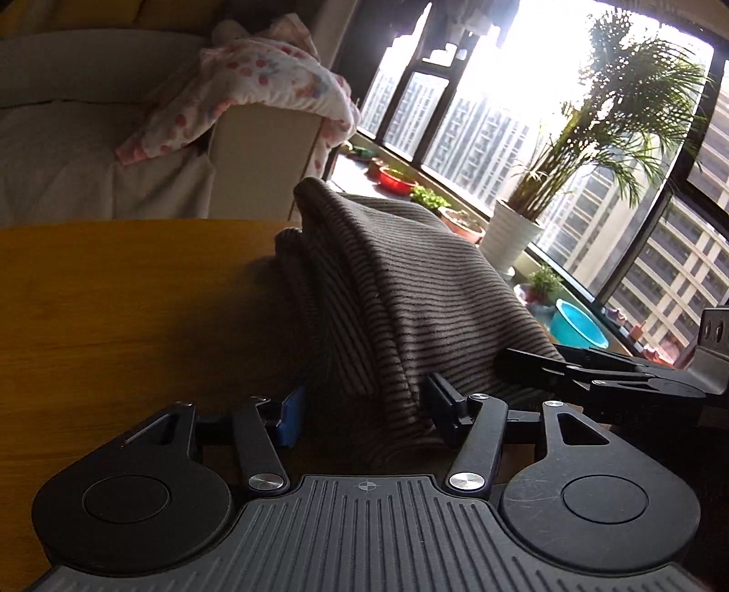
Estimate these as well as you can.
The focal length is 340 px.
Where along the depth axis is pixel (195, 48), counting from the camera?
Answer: Somewhere near 33.0 in.
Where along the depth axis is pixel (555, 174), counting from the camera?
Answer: Somewhere near 61.4 in.
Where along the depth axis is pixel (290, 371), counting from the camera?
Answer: Somewhere near 7.3 in.
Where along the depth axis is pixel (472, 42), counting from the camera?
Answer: Somewhere near 81.2 in.
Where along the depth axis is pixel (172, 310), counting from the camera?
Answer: Somewhere near 7.2 in.
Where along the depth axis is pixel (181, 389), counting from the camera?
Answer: Somewhere near 5.8 in.
